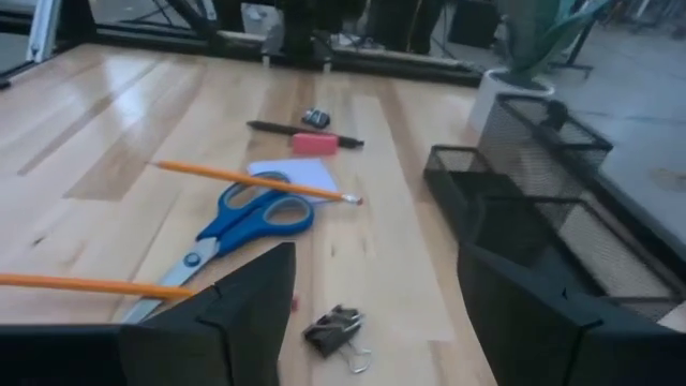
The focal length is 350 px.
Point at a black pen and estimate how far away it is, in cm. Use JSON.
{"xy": [348, 143], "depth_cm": 41.6}
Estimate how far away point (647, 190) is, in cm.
216.7
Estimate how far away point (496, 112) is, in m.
0.345
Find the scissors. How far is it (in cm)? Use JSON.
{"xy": [243, 223], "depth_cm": 27.7}
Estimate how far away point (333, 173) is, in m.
0.373
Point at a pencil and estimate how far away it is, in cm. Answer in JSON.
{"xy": [169, 165], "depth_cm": 29.5}
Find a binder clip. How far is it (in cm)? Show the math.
Location: (332, 331)
Edge pixels: (323, 316), (370, 363)
Apparent size = sqrt((370 - 323)**2 + (363 - 316)**2) = 66 px
Actual size ~ 4.0 cm
Depth = focal length * actual size / apparent size = 350 * 4.0 / 66 = 21.2 cm
